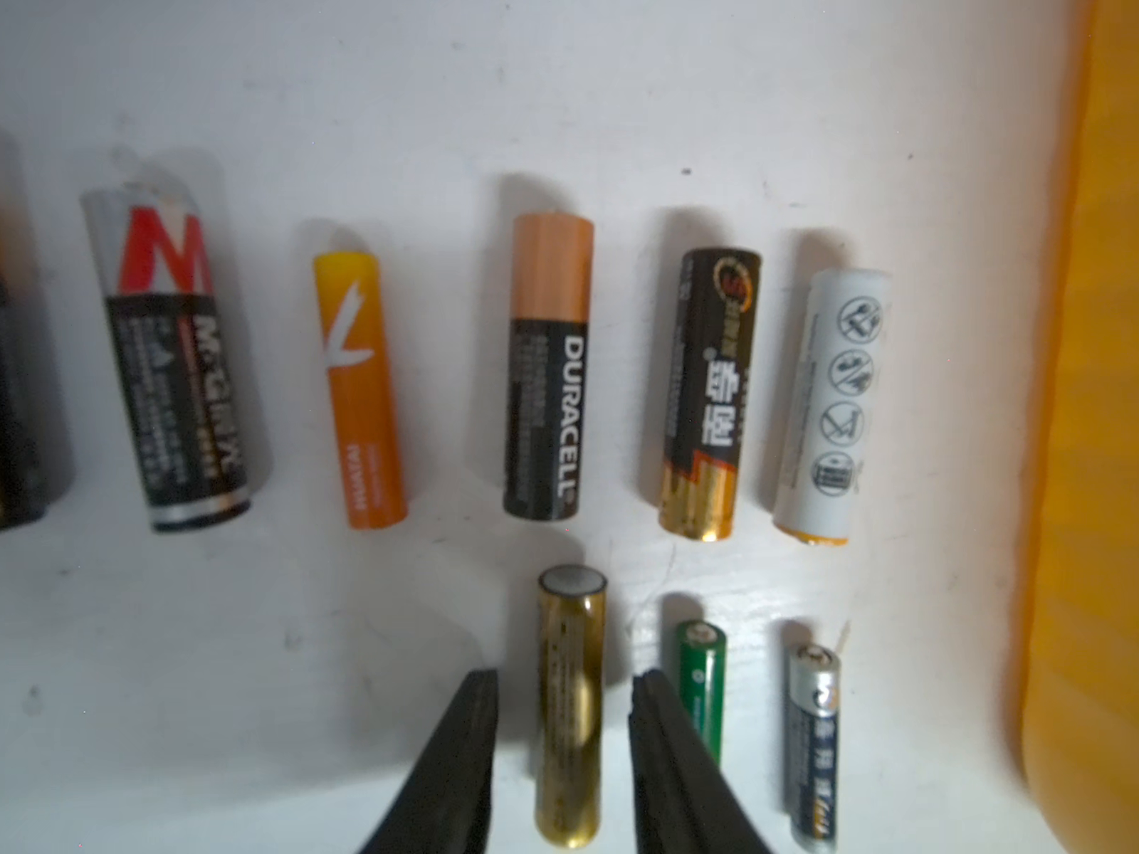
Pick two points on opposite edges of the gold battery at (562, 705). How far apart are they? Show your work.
Physical size ≈ 1.2 cm
Edges: (539, 705), (602, 706)
Size in pixels = √((602 − 539)² + (706 − 705)²) = 63 px
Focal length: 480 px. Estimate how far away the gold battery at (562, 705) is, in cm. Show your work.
Distance = focal length × physical size ÷ size in pixels = 480 × 1.2 ÷ 63 = 9.1 cm
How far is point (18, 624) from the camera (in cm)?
8.2
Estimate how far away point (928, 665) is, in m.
0.11
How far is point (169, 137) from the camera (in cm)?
7.6
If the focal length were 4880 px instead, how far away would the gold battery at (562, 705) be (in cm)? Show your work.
Distance = focal length × physical size ÷ size in pixels = 4880 × 1.2 ÷ 63 = 93.0 cm
